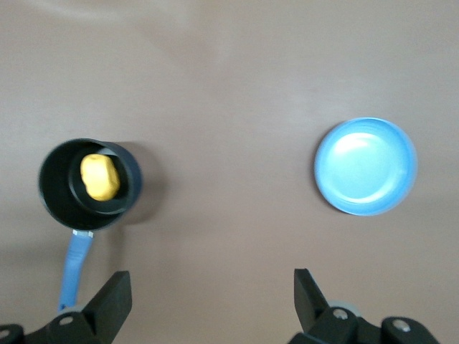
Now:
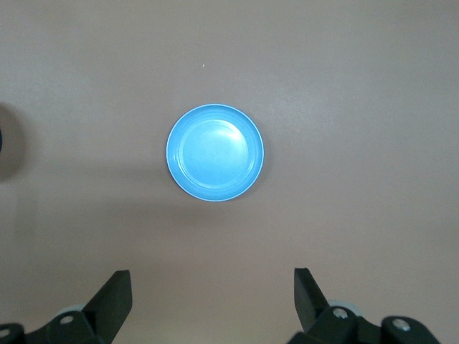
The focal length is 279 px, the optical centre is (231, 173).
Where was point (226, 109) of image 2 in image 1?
[373, 121]
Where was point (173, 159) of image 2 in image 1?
[323, 177]
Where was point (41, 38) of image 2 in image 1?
[178, 73]
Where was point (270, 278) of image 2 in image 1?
[425, 286]
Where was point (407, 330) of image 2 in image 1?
on the gripper
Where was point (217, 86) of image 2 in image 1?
[359, 99]
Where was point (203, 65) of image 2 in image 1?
[343, 80]
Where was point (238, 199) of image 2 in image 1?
[387, 210]
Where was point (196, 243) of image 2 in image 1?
[347, 259]
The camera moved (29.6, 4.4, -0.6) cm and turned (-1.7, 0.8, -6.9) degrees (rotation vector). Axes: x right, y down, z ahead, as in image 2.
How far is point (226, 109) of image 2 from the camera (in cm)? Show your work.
In image 1: (373, 121)
Lens distortion: small
Without the rotation = (373, 121) rotated by (1.7, -0.8, 6.9) degrees = (375, 130)
Disparity in x = 375 - 226 = 149 px
Pixels from centre = 375 - 231 = 144 px
Depth = (focal length * move right - pixels from centre * move ahead) / disparity = (279 * 29.6 - 144 * (-0.6)) / 149 = (8258.4 - (-86.4)) / 149 = 8344.8 / 149 = 56.0 cm
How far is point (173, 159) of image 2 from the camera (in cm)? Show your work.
In image 1: (323, 177)
Lens distortion: small
Without the rotation = (323, 177) rotated by (1.7, -0.8, 6.9) degrees = (318, 179)
Disparity in x = 318 - 173 = 145 px
Pixels from centre = 318 - 231 = 87 px
Depth = (focal length * move right - pixels from centre * move ahead) / disparity = (279 * 29.6 - 87 * (-0.6)) / 145 = (8258.4 - (-52.2)) / 145 = 8310.6 / 145 = 57.3 cm
